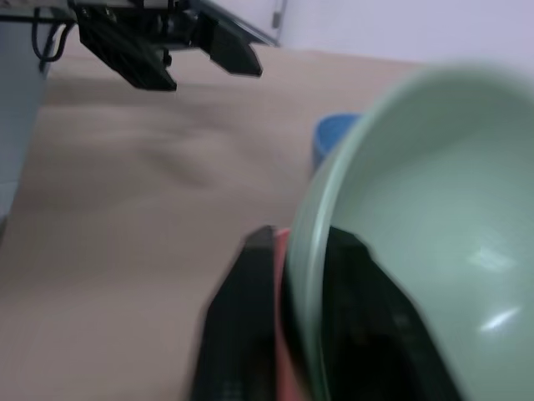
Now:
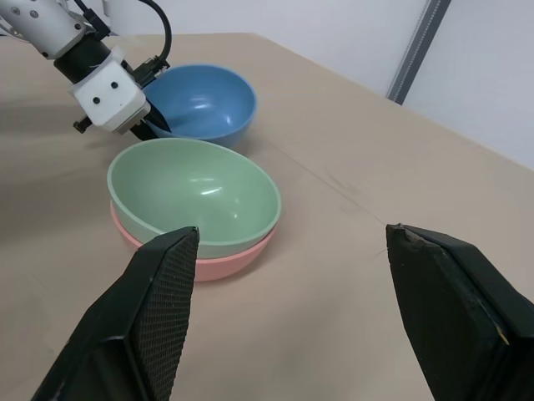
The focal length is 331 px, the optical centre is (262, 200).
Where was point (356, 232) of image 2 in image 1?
out of view
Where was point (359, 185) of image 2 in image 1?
out of view
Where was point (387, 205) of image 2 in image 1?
out of view
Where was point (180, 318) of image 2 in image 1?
on the gripper
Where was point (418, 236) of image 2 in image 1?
on the gripper
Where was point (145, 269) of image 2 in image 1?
on the gripper
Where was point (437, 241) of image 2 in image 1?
on the gripper
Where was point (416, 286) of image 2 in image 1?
on the gripper
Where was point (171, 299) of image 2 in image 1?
on the gripper
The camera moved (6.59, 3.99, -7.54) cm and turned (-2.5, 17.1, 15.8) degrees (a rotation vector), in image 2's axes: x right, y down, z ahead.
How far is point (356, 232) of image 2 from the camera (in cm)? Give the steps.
Match in image 1: out of view, so can't triangulate
Depth: about 35.1 cm
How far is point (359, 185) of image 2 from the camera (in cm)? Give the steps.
Match in image 1: out of view, so can't triangulate
Depth: about 42.3 cm
